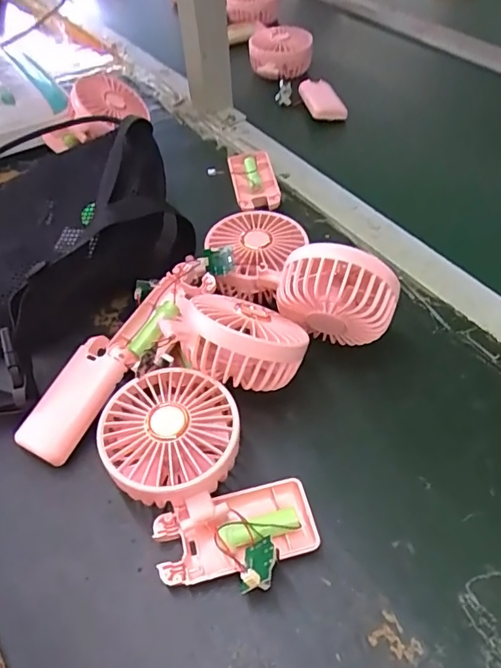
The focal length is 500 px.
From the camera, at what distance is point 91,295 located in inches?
16.12

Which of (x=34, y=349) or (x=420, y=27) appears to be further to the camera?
(x=420, y=27)

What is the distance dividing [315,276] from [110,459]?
177 mm

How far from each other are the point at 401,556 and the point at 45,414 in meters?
0.25

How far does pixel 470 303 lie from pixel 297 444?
7.53 inches

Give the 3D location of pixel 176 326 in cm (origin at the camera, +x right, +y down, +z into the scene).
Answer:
(-5.0, -0.5, 33.7)

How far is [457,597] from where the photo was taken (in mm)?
286

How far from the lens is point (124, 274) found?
16.42 inches

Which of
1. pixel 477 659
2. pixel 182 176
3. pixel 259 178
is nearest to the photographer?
pixel 477 659

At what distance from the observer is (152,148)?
41.5 centimetres

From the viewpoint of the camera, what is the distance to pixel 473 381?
37.3cm

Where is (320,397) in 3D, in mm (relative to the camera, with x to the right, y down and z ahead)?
(53, 47, 373)

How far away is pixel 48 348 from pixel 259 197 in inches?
9.59

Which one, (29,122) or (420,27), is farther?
(420,27)

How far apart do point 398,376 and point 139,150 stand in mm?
277

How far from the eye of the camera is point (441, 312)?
411mm

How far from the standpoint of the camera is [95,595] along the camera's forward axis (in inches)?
11.56

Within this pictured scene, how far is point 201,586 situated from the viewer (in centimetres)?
29.5

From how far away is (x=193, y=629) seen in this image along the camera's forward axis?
0.926 feet

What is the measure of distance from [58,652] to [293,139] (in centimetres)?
55.7

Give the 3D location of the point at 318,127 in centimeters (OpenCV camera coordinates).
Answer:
(8.1, -24.8, 59.9)

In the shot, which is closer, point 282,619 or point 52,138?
point 282,619

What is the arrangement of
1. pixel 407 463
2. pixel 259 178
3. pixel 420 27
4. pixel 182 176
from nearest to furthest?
pixel 407 463 < pixel 259 178 < pixel 182 176 < pixel 420 27
